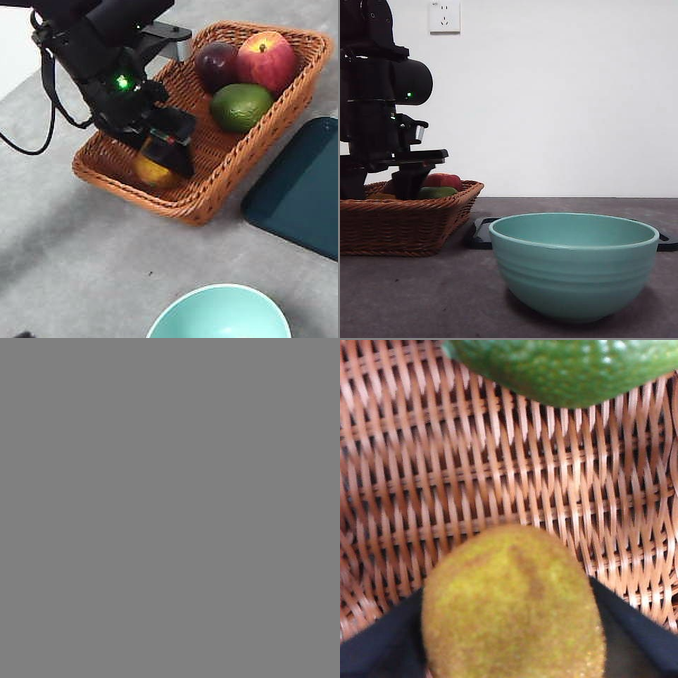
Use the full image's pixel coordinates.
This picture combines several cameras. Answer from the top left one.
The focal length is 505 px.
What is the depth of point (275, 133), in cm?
56.6
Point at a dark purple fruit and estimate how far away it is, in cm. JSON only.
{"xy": [217, 65], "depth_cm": 59.8}
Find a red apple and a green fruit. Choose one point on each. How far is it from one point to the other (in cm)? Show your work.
Red apple: pixel (266, 61), depth ≈ 56.0 cm
Green fruit: pixel (241, 106), depth ≈ 55.0 cm
Gap in the image plane ≈ 5.9 cm
Depth gap = 56.0 − 55.0 = 1.0 cm
Total distance = √(gap in the image plane² + depth gap²) = √(5.9² + 1.0²) = 6.0 cm
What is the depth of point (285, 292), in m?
0.458
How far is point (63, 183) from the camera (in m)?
0.649
